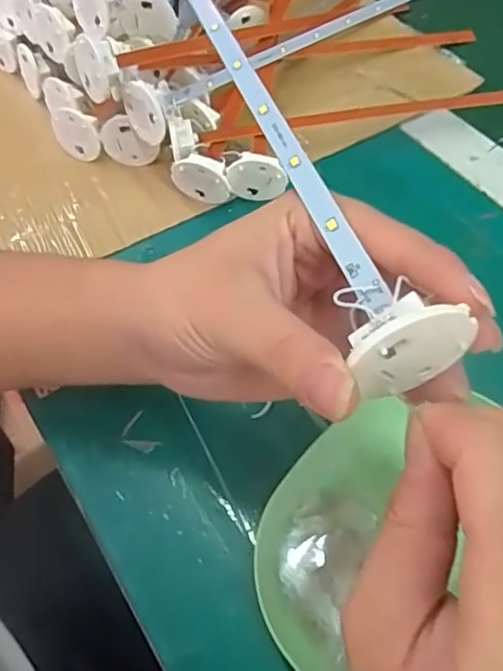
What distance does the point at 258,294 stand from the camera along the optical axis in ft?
0.614

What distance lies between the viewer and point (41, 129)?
0.431 m

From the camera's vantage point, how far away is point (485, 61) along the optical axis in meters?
0.457

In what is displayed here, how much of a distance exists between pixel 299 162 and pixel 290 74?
0.266 m

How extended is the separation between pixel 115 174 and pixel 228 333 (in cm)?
26.7

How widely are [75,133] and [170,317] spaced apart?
0.248 metres

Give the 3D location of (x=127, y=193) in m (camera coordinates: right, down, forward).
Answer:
(-0.085, -0.097, 0.395)

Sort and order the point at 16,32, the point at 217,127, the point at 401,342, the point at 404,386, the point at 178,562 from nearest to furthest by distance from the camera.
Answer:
the point at 401,342, the point at 404,386, the point at 178,562, the point at 217,127, the point at 16,32

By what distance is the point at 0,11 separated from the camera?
0.444 metres

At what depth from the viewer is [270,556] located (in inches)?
10.36

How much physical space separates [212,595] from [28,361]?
0.135m

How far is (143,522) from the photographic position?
0.291 meters

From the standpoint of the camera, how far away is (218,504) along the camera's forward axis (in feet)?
0.968

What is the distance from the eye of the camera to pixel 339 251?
19.1 cm

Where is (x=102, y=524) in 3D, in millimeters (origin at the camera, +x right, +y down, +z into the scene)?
(-73, 91, 290)

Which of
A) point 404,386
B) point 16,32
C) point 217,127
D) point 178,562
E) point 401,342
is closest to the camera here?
point 401,342

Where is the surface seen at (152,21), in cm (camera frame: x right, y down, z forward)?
(-6.9, -21.6, 39.3)

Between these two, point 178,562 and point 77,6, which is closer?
point 178,562

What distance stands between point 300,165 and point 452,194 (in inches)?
7.81

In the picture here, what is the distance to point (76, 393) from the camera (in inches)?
12.83

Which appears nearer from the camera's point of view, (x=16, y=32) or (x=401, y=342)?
(x=401, y=342)

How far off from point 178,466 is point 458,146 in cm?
27.7

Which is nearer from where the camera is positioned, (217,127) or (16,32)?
(217,127)
